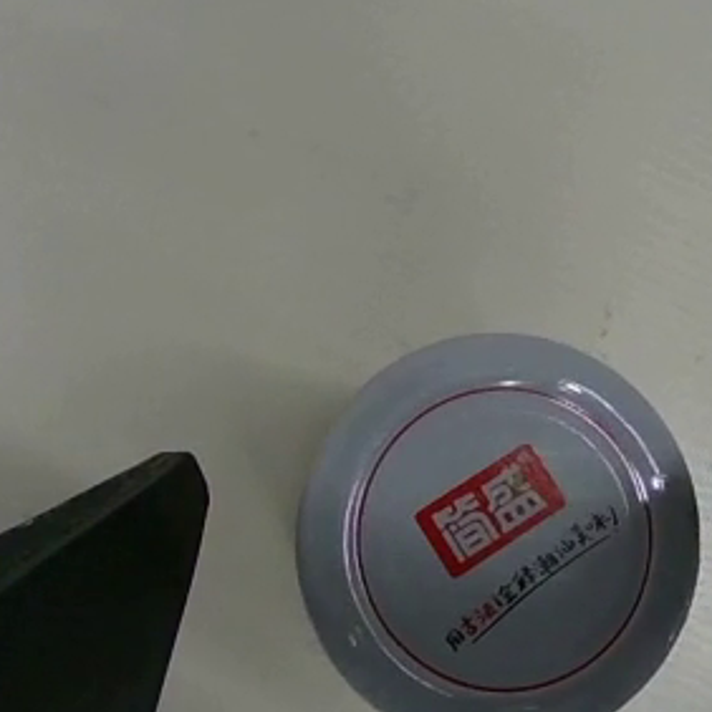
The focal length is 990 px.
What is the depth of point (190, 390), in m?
0.234
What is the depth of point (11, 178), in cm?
23.4
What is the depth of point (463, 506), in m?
0.145
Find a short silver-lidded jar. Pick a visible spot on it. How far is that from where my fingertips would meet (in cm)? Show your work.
Where the fingertips would meet: pixel (457, 477), depth ≈ 14.9 cm
Short silver-lidded jar: pixel (496, 541), depth ≈ 14.5 cm
Forward = object depth − fingertip depth = 14.5 − 14.9 = -0.4 cm
Right of the fingertips ≈ 0.6 cm
Down from the fingertips ≈ 0.9 cm
Distance = √(forward² + right² + down²) = √((-0.4)² + 0.6² + 0.9²) = 1.2 cm
